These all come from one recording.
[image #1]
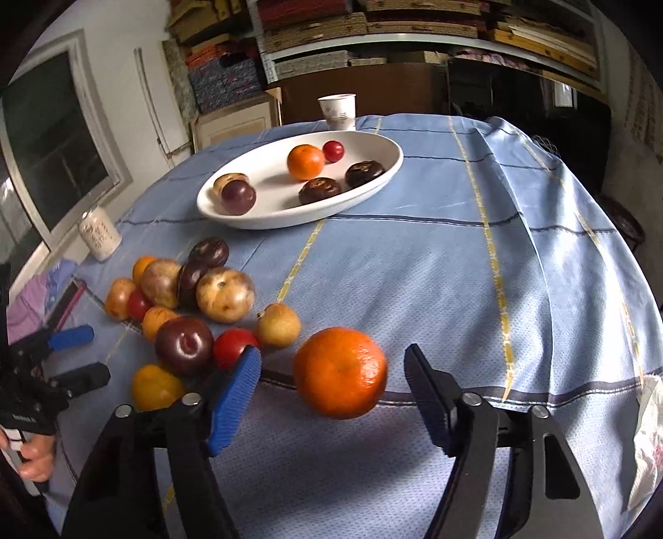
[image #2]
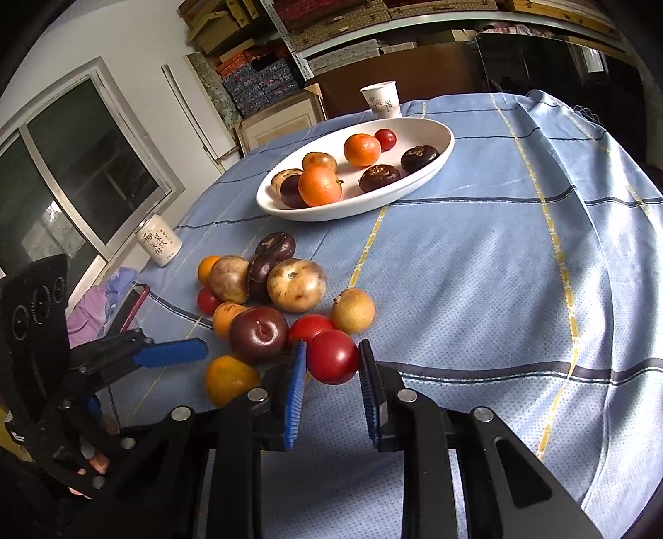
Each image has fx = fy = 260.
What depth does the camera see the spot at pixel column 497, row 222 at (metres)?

Roughly 0.17 metres.

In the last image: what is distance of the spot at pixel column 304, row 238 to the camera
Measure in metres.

Roughly 0.26 metres.

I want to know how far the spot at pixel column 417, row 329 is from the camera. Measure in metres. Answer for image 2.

Roughly 0.15 metres.

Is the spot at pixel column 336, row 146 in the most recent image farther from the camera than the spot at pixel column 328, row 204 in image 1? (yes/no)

Yes.

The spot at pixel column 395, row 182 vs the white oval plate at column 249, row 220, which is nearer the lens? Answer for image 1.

The white oval plate at column 249, row 220.

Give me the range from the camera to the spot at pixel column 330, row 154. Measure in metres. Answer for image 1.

Roughly 0.31 metres.

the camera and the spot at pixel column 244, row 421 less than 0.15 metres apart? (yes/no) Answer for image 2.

Yes.

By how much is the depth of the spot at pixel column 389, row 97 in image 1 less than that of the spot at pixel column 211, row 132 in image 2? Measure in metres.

0.32 metres.

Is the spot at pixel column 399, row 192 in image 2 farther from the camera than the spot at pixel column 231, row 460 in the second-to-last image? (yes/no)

Yes.

